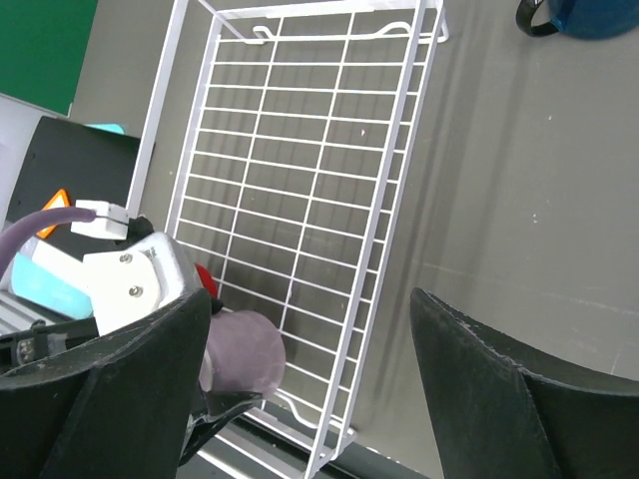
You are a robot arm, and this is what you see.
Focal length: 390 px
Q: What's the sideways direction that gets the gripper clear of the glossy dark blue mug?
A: left
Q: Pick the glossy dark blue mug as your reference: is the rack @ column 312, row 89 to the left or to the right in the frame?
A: left
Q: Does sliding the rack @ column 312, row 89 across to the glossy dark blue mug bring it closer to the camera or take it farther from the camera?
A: closer
